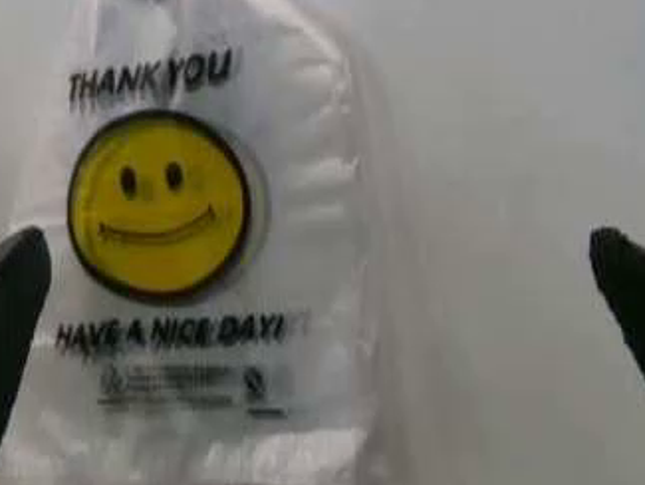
Euclidean distance the surface at (70, 462) to the surface at (344, 169) - 12.2 in
distance camera to the surface at (262, 412) - 20.7 in
distance camera to the surface at (344, 169) - 19.5 in
